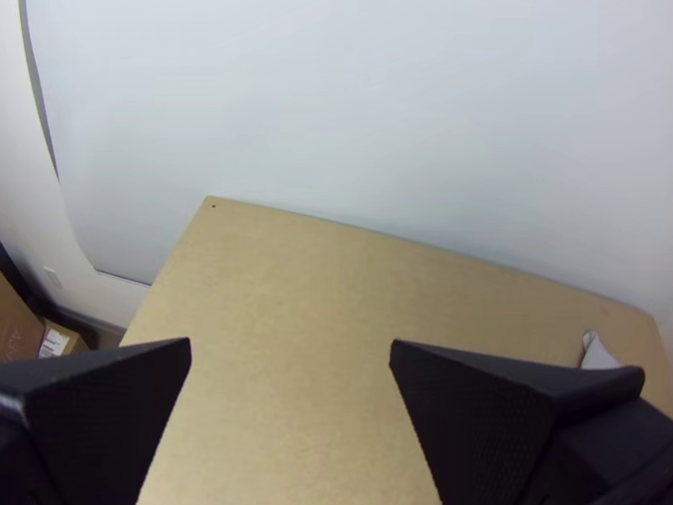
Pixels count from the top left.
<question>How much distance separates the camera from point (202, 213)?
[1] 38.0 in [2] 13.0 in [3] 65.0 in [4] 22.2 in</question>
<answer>4</answer>
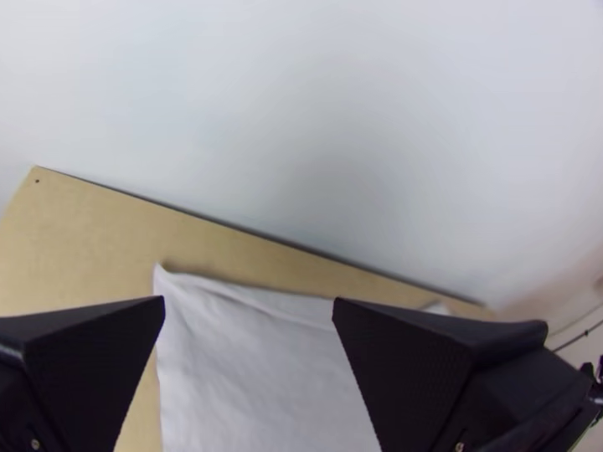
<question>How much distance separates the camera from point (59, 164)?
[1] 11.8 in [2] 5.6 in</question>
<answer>1</answer>
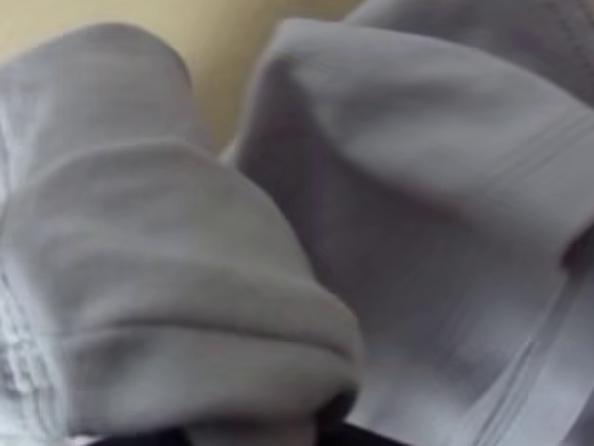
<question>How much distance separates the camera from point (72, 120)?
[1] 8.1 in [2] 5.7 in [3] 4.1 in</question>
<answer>3</answer>
